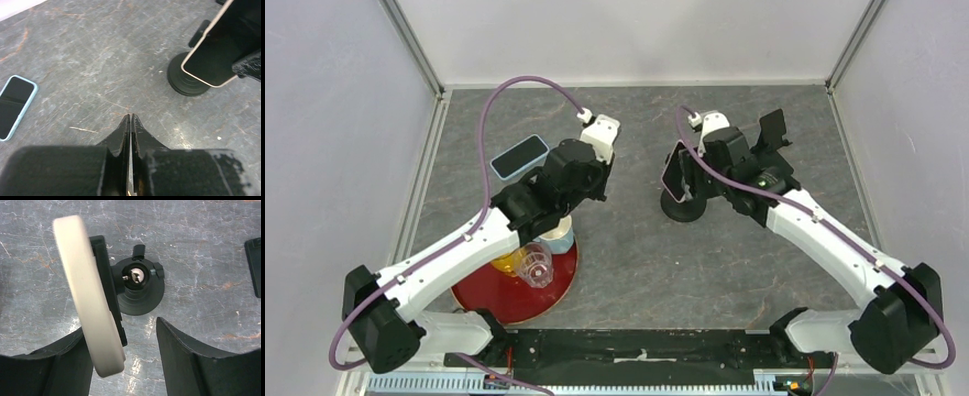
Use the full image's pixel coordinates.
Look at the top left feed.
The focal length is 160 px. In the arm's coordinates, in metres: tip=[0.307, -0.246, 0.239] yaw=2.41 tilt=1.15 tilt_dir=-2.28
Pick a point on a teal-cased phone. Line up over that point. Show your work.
Teal-cased phone: at (14, 107)
Going straight down, the gripper lands at: (136, 133)
Error right in the picture ≈ -0.293 m
Error up in the picture ≈ 0.062 m
Picture right, in the arm's axes = (cos(yaw), sin(yaw)) = (cos(2.41), sin(2.41)) = (-0.744, 0.668)
Picture up, in the arm's axes = (-sin(yaw), cos(yaw)) = (-0.668, -0.744)
Move = error right × picture right + error up × picture up = -0.293 × (-0.744, 0.668) + 0.062 × (-0.668, -0.744) = (0.177, -0.242) m
Target = tip + move = (0.307, -0.246) + (0.177, -0.242) = (0.484, -0.488) m
Length of the move = √(0.177² + (-0.242)²) = 0.300 m
Lined up before moving (within 0.02 m)? 0.300 ≥ 0.02, so no
